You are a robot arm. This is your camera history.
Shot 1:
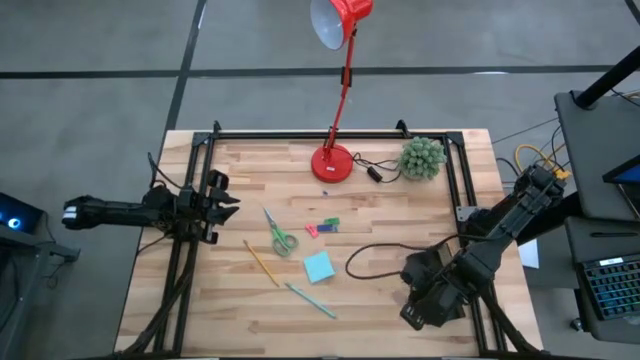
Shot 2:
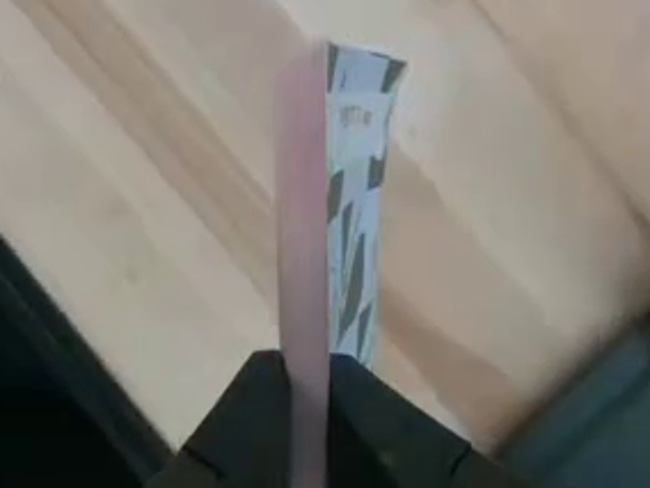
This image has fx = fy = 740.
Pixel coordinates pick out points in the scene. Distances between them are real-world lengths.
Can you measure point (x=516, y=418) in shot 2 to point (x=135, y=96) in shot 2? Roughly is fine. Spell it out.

One hundred sixty-nine millimetres

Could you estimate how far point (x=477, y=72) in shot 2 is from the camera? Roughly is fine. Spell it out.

Two hundred thirty-two millimetres

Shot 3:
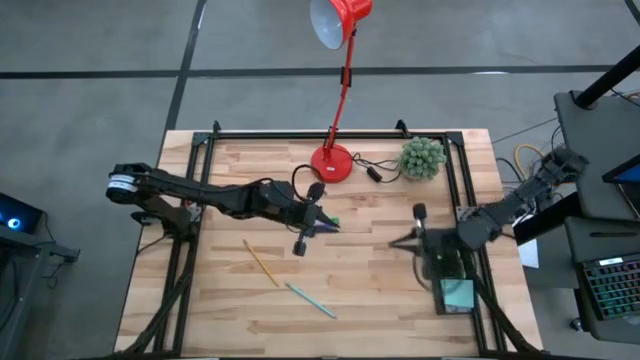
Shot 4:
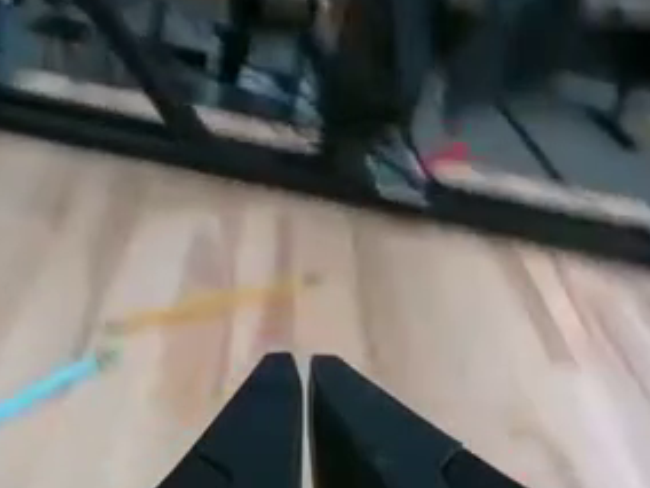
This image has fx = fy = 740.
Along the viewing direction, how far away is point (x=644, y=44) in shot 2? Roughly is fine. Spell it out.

Two hundred twenty millimetres

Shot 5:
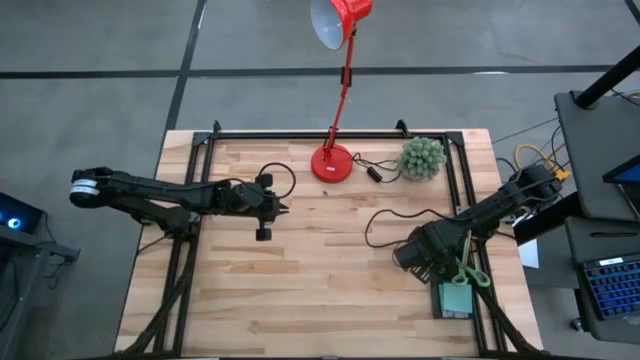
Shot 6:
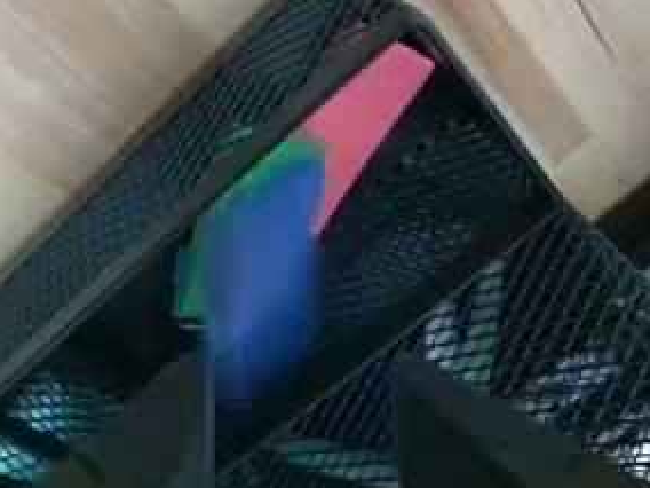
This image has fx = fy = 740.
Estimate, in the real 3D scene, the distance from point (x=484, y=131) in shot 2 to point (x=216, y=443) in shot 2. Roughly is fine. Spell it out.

One hundred seventy-eight millimetres

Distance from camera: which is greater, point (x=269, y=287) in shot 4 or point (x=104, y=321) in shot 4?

Point (x=269, y=287) in shot 4

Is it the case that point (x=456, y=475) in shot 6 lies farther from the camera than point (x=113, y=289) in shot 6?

No

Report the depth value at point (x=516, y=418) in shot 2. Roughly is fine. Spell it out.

Two hundred fifty millimetres

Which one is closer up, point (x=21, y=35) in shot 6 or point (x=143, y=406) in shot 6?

Point (x=143, y=406) in shot 6

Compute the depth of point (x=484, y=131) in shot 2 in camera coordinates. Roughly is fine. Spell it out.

Two hundred thirty-five millimetres

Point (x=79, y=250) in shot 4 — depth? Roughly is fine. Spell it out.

Five hundred thirty-four millimetres

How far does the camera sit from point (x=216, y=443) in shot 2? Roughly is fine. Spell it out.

Seventy-six millimetres

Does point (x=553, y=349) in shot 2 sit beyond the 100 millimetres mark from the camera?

Yes

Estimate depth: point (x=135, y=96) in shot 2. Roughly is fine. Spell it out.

Two hundred sixty millimetres

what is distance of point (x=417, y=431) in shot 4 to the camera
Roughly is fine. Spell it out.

Eighty-one millimetres

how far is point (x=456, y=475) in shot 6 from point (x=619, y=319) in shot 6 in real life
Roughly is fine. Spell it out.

Seventy millimetres

